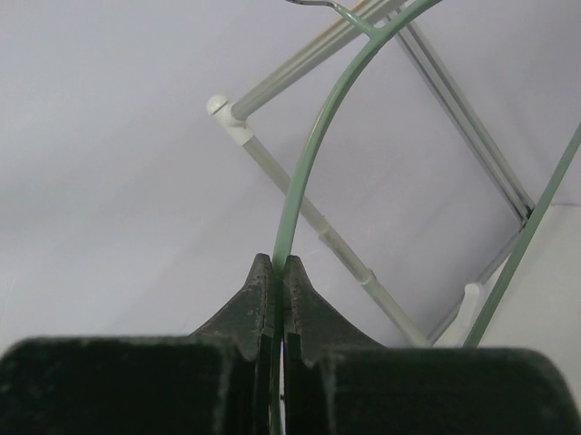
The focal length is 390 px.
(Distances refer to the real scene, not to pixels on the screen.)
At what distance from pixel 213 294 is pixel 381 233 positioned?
1.103 ft

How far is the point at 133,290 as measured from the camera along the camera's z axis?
62.0cm

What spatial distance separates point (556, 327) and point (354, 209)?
0.36m

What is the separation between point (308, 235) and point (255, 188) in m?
0.13

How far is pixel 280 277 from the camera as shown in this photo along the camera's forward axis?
0.12 metres

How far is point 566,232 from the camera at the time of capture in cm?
70.7

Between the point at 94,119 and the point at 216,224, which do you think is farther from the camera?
the point at 216,224

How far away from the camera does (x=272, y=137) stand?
668mm

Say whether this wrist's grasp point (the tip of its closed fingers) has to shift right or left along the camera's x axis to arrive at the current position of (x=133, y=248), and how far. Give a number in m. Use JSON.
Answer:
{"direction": "left", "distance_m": 0.244}

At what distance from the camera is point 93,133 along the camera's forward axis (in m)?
0.58

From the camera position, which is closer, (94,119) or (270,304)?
(270,304)

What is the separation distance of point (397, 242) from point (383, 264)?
0.05 m

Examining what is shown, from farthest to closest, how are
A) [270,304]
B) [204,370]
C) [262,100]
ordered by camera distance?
[262,100], [270,304], [204,370]

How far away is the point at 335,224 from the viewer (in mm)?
725

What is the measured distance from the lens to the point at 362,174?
0.73m

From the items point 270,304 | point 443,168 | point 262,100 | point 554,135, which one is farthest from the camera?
point 443,168

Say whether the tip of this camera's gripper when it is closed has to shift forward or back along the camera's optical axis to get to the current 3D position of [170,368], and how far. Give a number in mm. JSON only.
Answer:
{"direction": "back", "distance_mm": 117}

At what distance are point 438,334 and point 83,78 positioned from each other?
75.1cm

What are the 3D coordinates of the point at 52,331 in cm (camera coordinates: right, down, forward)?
(-36.5, 17.4, 58.9)

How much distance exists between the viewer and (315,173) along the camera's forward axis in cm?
70.0

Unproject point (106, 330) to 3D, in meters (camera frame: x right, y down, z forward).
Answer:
(-0.292, 0.179, 0.614)

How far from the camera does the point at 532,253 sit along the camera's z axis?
726 mm

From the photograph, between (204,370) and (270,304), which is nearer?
(204,370)

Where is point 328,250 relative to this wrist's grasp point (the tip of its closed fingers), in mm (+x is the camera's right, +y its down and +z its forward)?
(73, 44, 577)

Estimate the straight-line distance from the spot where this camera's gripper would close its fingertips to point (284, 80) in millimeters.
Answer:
257

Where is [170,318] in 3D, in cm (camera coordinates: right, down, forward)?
(-19.9, 16.7, 64.4)

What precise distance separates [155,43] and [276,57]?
19.3cm
